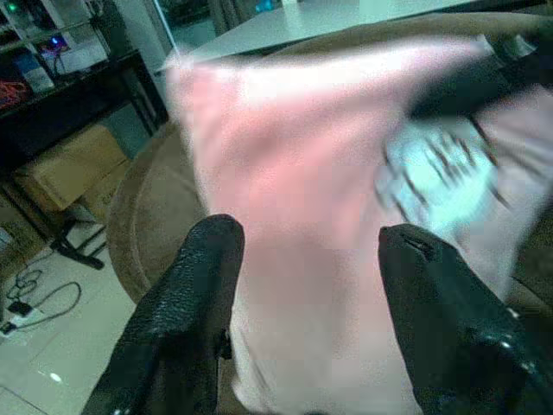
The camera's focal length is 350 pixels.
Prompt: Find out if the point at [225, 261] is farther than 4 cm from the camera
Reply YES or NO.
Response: YES

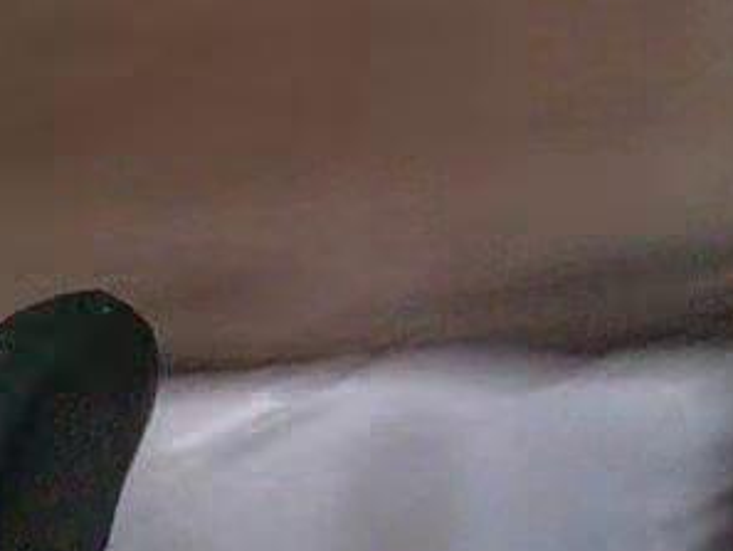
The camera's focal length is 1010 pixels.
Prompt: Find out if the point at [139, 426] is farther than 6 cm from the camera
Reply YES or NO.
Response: YES

